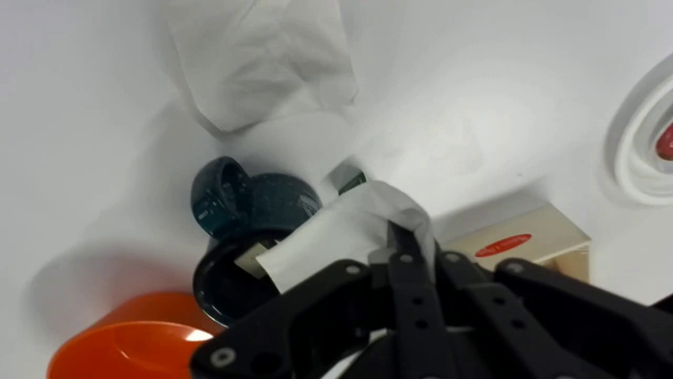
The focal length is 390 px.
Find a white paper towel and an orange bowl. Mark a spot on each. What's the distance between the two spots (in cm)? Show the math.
White paper towel: pixel (265, 58), depth: about 28.6 cm
Orange bowl: pixel (141, 342), depth: about 41.1 cm
Difference in the image plane: about 30.3 cm
Depth difference = 41.1 - 28.6 = 12.5 cm
Total distance = sqrt(difference in the image plane^2 + depth difference^2) = sqrt(30.3^2 + 12.5^2) = 32.8 cm
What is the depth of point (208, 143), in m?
0.315
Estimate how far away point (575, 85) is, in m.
0.325
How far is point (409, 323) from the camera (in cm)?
8.9
